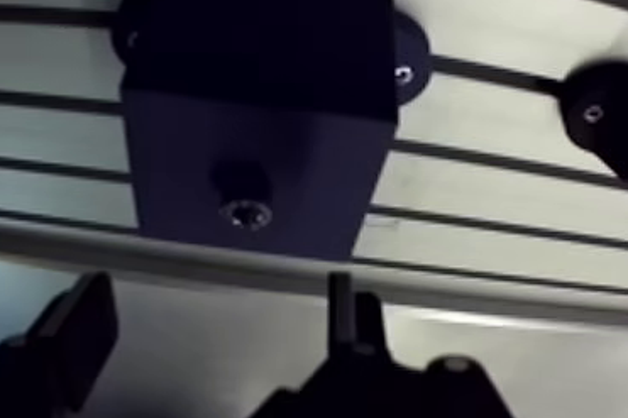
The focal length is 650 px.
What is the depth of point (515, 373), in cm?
46.6
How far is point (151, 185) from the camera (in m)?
0.20
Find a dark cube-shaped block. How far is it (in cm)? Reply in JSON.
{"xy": [254, 29], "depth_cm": 18.1}
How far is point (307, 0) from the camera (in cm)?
19.2
